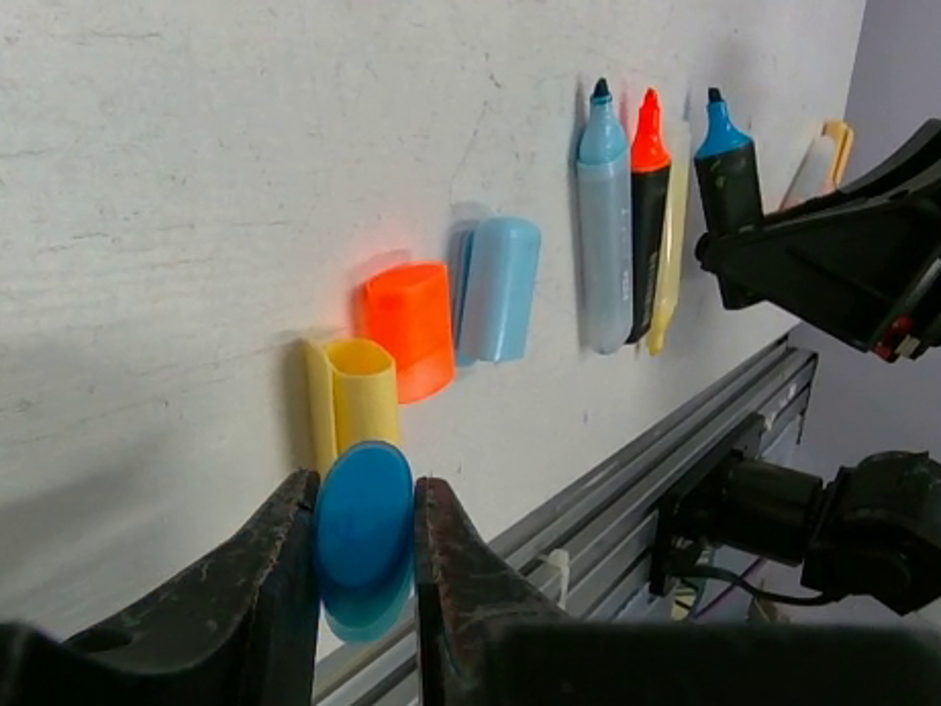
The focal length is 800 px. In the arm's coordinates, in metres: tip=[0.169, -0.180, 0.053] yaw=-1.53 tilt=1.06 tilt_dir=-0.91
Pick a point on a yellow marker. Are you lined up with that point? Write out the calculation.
Yellow marker: at (354, 370)
Going straight down, the gripper lands at: (213, 442)
Gap right in the picture: about 0.035 m
Gap up in the picture: about 0.009 m
Picture right, in the arm's axes = (cos(yaw), sin(yaw)) = (cos(-1.53), sin(-1.53)) = (0.041, -0.999)
Picture up, in the arm's axes = (-sin(yaw), cos(yaw)) = (0.999, 0.041)
Move = gap right * picture right + gap up * picture up = 0.035 * (0.041, -0.999) + 0.009 * (0.999, 0.041) = (0.010, -0.035) m
Target = tip + move = (0.169, -0.180) + (0.010, -0.035) = (0.179, -0.215) m
Distance to move = sqrt(0.010^2 + (-0.035)^2) = 0.036 m
Lined up (within 0.02 m)? 0.036 >= 0.02, so no
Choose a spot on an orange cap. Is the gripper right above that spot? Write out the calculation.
Orange cap: at (407, 298)
Going straight down, the gripper lands at: (213, 442)
Gap right in the picture: about 0.053 m
Gap up in the picture: about 0.023 m
Picture right, in the arm's axes = (cos(yaw), sin(yaw)) = (cos(-1.53), sin(-1.53)) = (0.041, -0.999)
Picture up, in the arm's axes = (-sin(yaw), cos(yaw)) = (0.999, 0.041)
Move = gap right * picture right + gap up * picture up = 0.053 * (0.041, -0.999) + 0.023 * (0.999, 0.041) = (0.025, -0.052) m
Target = tip + move = (0.169, -0.180) + (0.025, -0.052) = (0.194, -0.232) m
Distance to move = sqrt(0.025^2 + (-0.052)^2) = 0.058 m
Lined up (within 0.02 m)? 0.058 >= 0.02, so no
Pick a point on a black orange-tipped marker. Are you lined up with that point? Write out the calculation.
Black orange-tipped marker: at (652, 162)
Going straight down, the gripper lands at: (213, 442)
Gap right in the picture: about 0.203 m
Gap up in the picture: about 0.049 m
Picture right, in the arm's axes = (cos(yaw), sin(yaw)) = (cos(-1.53), sin(-1.53)) = (0.041, -0.999)
Picture up, in the arm's axes = (-sin(yaw), cos(yaw)) = (0.999, 0.041)
Move = gap right * picture right + gap up * picture up = 0.203 * (0.041, -0.999) + 0.049 * (0.999, 0.041) = (0.057, -0.201) m
Target = tip + move = (0.169, -0.180) + (0.057, -0.201) = (0.226, -0.381) m
Distance to move = sqrt(0.057^2 + (-0.201)^2) = 0.209 m
Lined up (within 0.02 m)? 0.209 >= 0.02, so no
